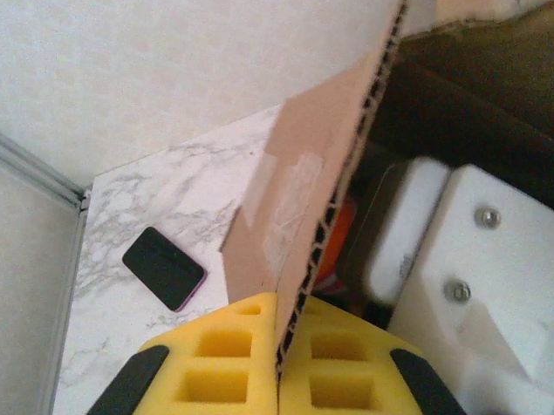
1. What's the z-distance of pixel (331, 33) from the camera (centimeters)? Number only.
51.0
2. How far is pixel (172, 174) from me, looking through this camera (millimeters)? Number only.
605
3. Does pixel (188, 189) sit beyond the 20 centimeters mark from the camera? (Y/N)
Y
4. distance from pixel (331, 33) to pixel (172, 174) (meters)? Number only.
0.350
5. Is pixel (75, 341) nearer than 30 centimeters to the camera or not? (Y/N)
N
